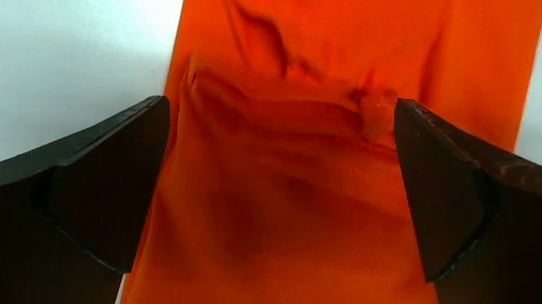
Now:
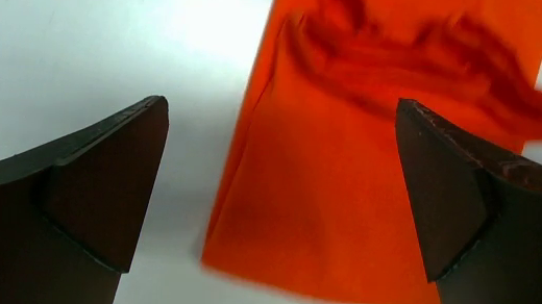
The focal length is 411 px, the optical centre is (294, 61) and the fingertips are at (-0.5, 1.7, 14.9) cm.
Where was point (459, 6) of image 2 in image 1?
[419, 20]
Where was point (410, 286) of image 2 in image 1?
out of view
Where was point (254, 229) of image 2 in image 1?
out of view
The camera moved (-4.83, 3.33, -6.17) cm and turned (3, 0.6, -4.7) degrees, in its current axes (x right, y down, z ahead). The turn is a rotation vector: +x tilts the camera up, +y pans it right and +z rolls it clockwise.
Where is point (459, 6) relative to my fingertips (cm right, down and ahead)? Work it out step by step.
Same point in image 1: (419, 20)
Lens distortion: small
With the camera's turn undone = (419, 20) rotated by (-3, -0.6, 4.7) degrees = (416, 52)
Parallax in y = 52 - 6 = 46 px
Pixels from centre = 52 - 61 = -9 px
Depth = (focal length * move down - pixels from centre * move ahead) / parallax = (411 * 3.33 - (-9) * (-6.17)) / 46 = (1368.63 - 55.53) / 46 = 1313.1 / 46 = 28.5 cm
Right of the camera = (x - centre x) * depth / focal length = (459 - 294) * 28.5 / 411 = 11.4 cm
Down from the camera = (y - centre y) * depth / focal length = (6 - 61) * 28.5 / 411 = -3.8 cm
Offset = (right, down, depth) - fingertips = (11.4, -3.8, 28.5) - (-0.5, 1.7, 14.9) = (11.9, -5.5, 13.6) cm
Would the fingertips close on that exact spot? no
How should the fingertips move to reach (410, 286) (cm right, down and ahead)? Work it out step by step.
Same point in image 1: out of view, so can't triangulate
Depth by eye: about 26.8 cm
Right of the camera: about 7.6 cm
Down from the camera: about 14.9 cm
Offset = (right, down, depth) - fingertips = (7.6, 14.9, 26.8) - (-0.5, 1.7, 14.9) = (8.1, 13.2, 11.9) cm
Would the fingertips close on that exact spot? no
